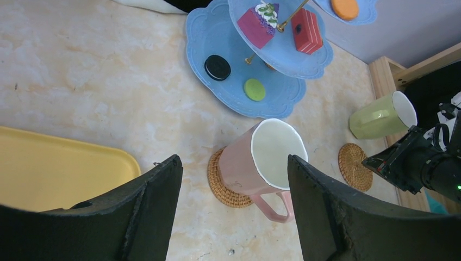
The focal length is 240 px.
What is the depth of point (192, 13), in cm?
40.7
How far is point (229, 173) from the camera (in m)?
0.297
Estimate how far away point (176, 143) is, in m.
0.338
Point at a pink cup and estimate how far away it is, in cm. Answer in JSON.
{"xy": [253, 160], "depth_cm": 24.3}
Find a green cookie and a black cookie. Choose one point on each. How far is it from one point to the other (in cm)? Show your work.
Green cookie: at (253, 87), depth ≈ 43.2 cm
Black cookie: at (216, 64), depth ≈ 40.4 cm
Difference across the image ≈ 7.4 cm
Depth difference = 43.2 - 40.4 = 2.8 cm
Distance = √(difference across the image² + depth difference²) = √(7.4² + 2.8²) = 7.9 cm
